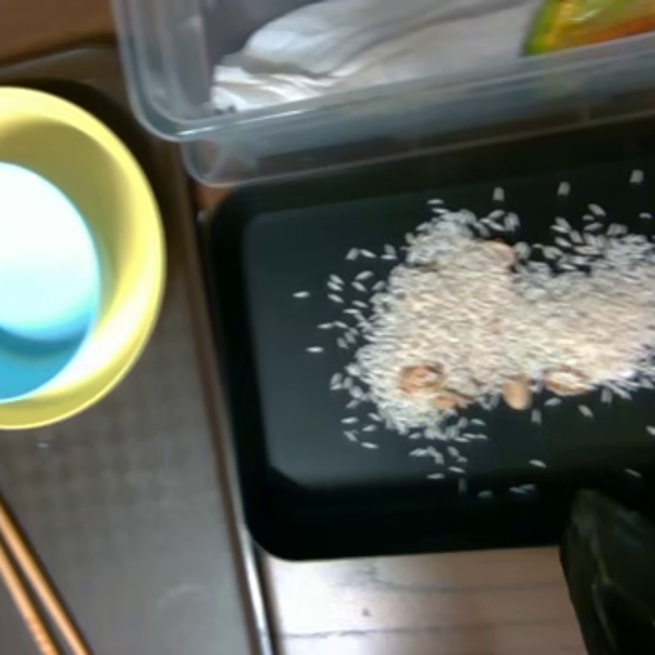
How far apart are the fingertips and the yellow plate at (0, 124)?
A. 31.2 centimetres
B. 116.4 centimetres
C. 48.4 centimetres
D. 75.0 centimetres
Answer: A. 31.2 centimetres
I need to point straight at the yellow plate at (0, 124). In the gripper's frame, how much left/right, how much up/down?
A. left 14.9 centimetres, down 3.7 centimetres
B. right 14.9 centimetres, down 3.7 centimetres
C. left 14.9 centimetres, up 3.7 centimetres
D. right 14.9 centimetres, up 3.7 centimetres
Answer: C. left 14.9 centimetres, up 3.7 centimetres
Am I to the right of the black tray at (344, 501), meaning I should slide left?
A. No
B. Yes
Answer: A. No
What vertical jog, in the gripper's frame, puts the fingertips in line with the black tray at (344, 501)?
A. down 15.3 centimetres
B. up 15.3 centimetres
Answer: A. down 15.3 centimetres
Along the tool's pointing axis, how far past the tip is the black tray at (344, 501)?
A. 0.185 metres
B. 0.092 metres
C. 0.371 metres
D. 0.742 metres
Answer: A. 0.185 metres
